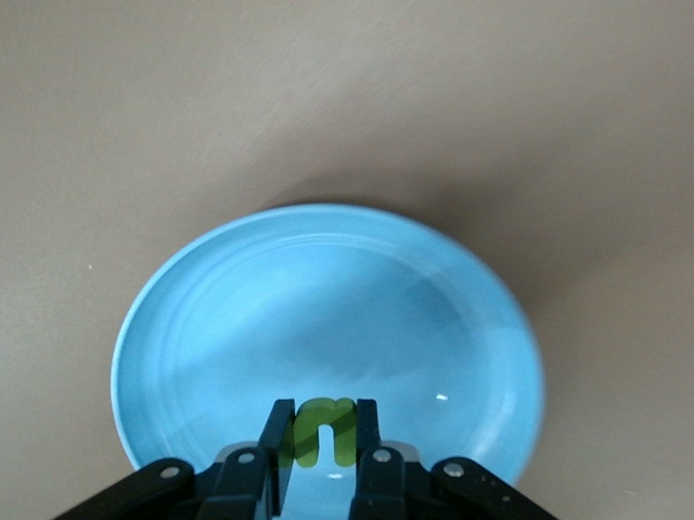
Q: Estimate depth: the point at (x=531, y=99).
A: 0.175 m or so.
Q: Tell me the distance from the camera to the point at (x=270, y=257).
A: Depth: 0.184 m.
Q: How distant is the point at (x=509, y=378) from the point at (x=531, y=99)?
A: I get 0.124 m.
Q: Can you tell how far the point at (x=68, y=472) is from the camera?
A: Somewhere near 0.230 m.
Q: distance camera the point at (x=95, y=217)
A: Depth: 0.189 m.
